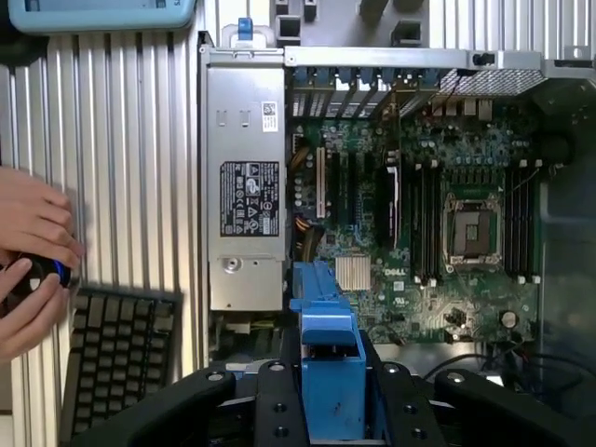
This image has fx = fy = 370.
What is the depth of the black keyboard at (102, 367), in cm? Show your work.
True size ≈ 12.1 cm
Opposite edges: (68, 364), (166, 375)
Apparent size = √((166 - 68)² + (375 - 364)²) = 99 px
Distance = focal length · true size / apparent size = 370 · 12.1 / 99 = 45.2 cm
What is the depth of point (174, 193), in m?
0.484
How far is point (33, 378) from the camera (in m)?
0.484
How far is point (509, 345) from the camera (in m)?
0.479
